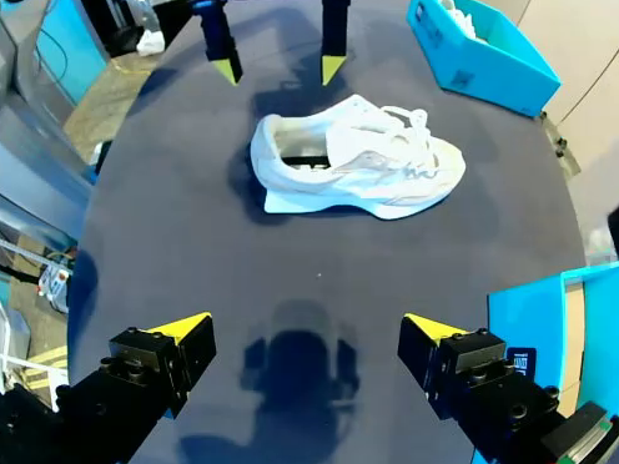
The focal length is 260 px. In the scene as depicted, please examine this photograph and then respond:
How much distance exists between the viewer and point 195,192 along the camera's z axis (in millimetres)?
347

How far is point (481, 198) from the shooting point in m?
0.355

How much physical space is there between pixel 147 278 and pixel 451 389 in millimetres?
359

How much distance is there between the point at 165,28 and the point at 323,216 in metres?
1.070

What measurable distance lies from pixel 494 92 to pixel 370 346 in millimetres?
558

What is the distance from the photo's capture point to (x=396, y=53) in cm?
47.0

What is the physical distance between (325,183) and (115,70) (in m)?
2.698

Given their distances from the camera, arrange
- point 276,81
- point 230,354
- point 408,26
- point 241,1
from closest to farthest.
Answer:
point 230,354, point 276,81, point 408,26, point 241,1

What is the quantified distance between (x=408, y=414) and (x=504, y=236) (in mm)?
302

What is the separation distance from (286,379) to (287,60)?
54.6cm

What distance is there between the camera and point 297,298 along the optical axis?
0.306m

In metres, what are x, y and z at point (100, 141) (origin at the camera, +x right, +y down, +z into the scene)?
(-1.454, -0.613, 1.314)

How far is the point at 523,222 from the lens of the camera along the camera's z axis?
1.130ft

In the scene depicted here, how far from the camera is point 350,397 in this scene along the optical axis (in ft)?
0.878

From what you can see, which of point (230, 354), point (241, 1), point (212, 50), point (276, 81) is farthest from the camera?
point (241, 1)

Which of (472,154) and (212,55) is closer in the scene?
(212,55)

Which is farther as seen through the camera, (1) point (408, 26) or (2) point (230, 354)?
(1) point (408, 26)

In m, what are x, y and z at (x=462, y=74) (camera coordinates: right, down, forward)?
(0.305, -0.310, 0.386)

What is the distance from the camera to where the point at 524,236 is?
33.7cm

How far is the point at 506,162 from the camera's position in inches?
15.05

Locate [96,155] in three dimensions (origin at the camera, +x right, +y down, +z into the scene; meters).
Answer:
(-0.962, -0.337, 0.860)

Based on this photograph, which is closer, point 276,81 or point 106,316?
point 106,316

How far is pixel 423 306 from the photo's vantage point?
0.304 metres
